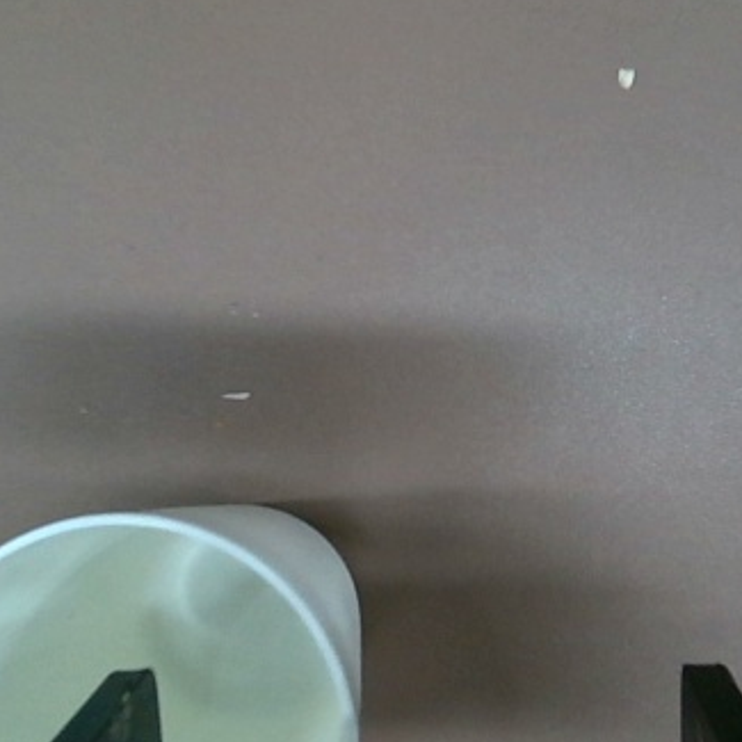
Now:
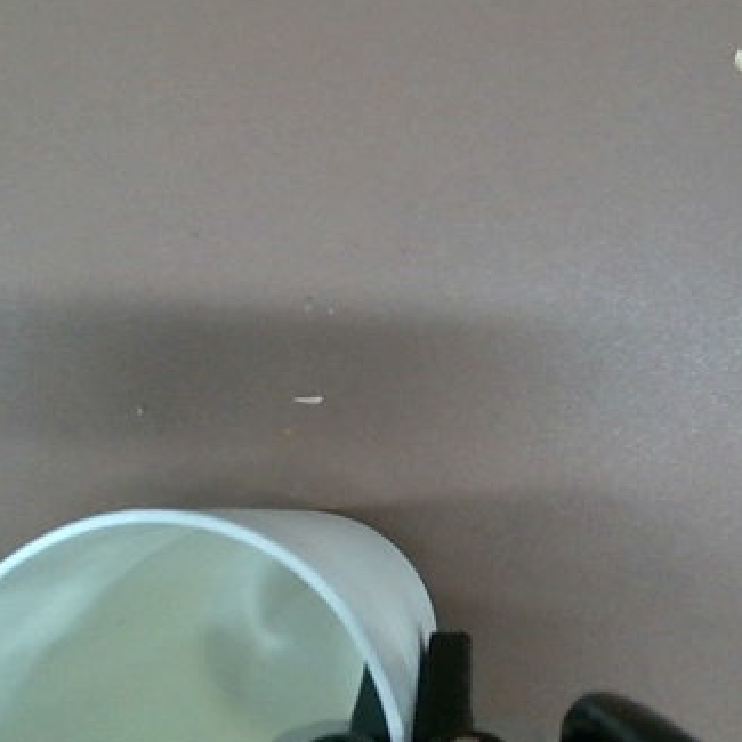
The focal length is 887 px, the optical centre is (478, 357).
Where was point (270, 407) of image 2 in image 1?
[202, 403]
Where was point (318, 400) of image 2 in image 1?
[246, 396]
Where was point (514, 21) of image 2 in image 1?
[417, 47]
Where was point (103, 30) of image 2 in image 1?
[43, 63]
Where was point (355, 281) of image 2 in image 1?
[276, 287]
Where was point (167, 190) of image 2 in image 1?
[104, 208]
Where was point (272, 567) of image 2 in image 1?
[207, 548]
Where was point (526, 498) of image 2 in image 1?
[436, 481]
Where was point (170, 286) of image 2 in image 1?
[108, 295]
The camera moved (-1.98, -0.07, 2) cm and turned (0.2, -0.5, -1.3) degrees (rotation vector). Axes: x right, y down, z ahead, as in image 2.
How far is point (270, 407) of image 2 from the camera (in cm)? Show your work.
In image 1: (202, 403)
Lens distortion: small
Without the rotation = (202, 403) rotated by (-0.2, 0.5, 1.3) degrees = (209, 400)
Parallax in x = 209 - 270 = -61 px
Pixels from centre = 209 - 478 = -269 px
Depth = (focal length × move right - pixels from centre × move ahead) / parallax = (887 × (-1.98) - (-269) × 2) / (-61) = (-1756.26 - (-538)) / (-61) = -1218.26 / (-61) = 20.0 cm
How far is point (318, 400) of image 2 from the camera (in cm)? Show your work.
In image 1: (246, 396)
Lens distortion: small
Without the rotation = (246, 396) rotated by (-0.2, 0.5, 1.3) degrees = (253, 394)
Parallax in x = 253 - 318 = -65 px
Pixels from centre = 253 - 478 = -225 px
Depth = (focal length × move right - pixels from centre × move ahead) / parallax = (887 × (-1.98) - (-225) × 2) / (-65) = (-1756.26 - (-450)) / (-65) = -1306.26 / (-65) = 20.1 cm
